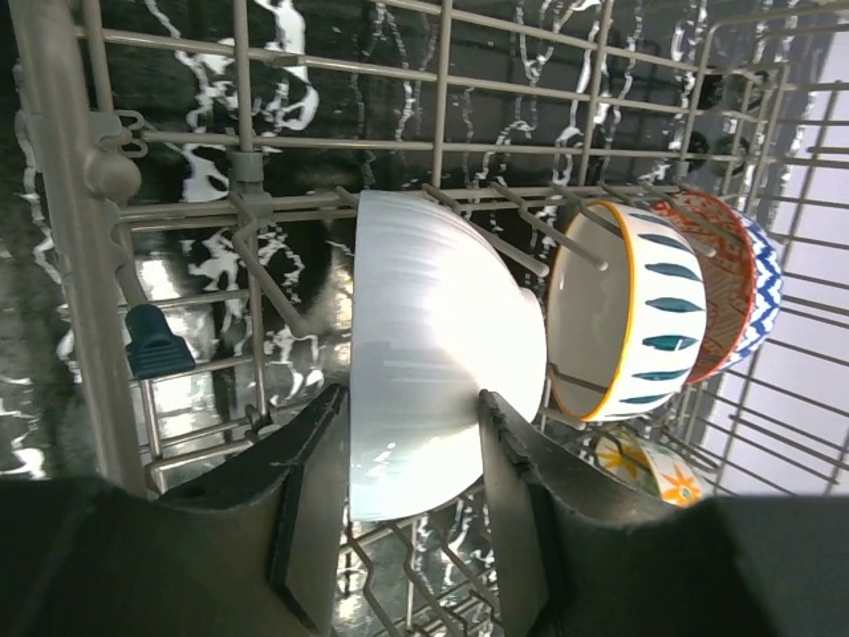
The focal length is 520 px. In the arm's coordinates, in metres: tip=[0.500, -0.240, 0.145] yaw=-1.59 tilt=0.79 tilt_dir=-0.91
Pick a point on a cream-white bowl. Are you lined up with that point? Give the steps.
Cream-white bowl: at (446, 325)
Going straight down, the gripper lands at: (419, 390)
Offset right in the picture ≈ 0.009 m
Offset up in the picture ≈ 0.018 m
Picture right, in the arm's axes = (cos(yaw), sin(yaw)) = (cos(-1.59), sin(-1.59)) = (-0.019, -1.000)
Picture up, in the arm's axes = (-sin(yaw), cos(yaw)) = (1.000, -0.019)
Move = offset right × picture right + offset up × picture up = 0.009 × (-0.019, -1.000) + 0.018 × (1.000, -0.019) = (0.018, -0.009) m
New position = tip + move = (0.500, -0.240) + (0.018, -0.009) = (0.518, -0.249) m
Length of the move = √(0.018² + (-0.009)²) = 0.02012 m
Lined up (within 0.02 m)? 0.02012 ≥ 0.02, so no
